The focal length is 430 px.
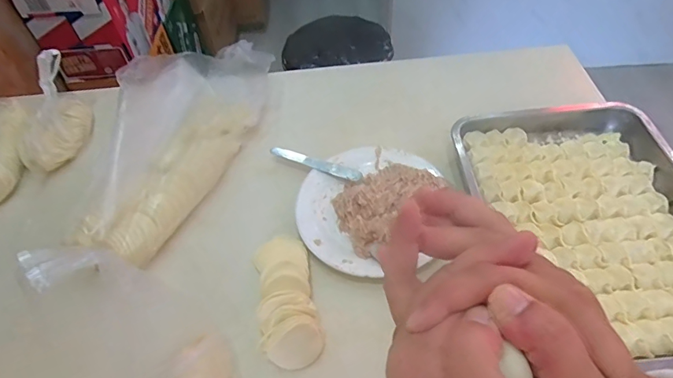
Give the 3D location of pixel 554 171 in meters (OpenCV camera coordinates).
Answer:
(0.317, -0.025, 0.630)

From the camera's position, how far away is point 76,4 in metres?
1.02

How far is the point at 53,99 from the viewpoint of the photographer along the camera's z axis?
744 millimetres

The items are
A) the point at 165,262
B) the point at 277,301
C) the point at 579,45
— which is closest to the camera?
the point at 277,301

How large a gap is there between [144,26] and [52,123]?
61.1cm

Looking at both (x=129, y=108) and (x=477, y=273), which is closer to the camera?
(x=477, y=273)

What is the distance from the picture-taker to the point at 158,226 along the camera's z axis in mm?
611

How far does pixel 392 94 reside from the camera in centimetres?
82.0

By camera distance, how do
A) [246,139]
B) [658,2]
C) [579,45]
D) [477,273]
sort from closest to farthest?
[477,273]
[246,139]
[658,2]
[579,45]

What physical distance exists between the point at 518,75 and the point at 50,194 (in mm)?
838

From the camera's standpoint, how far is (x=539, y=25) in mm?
1819

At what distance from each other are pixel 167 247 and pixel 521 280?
1.760ft

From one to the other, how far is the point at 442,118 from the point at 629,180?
29.7 centimetres

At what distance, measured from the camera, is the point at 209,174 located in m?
0.68

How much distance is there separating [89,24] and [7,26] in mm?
169

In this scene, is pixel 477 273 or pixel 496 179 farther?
pixel 496 179

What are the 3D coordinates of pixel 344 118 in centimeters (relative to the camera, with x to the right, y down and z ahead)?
(1.4, -13.1, 80.2)

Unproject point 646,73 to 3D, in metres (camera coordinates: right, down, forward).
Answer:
(1.364, -0.508, 1.910)

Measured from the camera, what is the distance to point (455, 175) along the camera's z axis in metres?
0.67

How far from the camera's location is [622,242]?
1.850ft

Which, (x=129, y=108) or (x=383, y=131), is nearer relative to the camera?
(x=129, y=108)

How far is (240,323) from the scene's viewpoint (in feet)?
1.81

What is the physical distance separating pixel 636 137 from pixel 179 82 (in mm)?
729
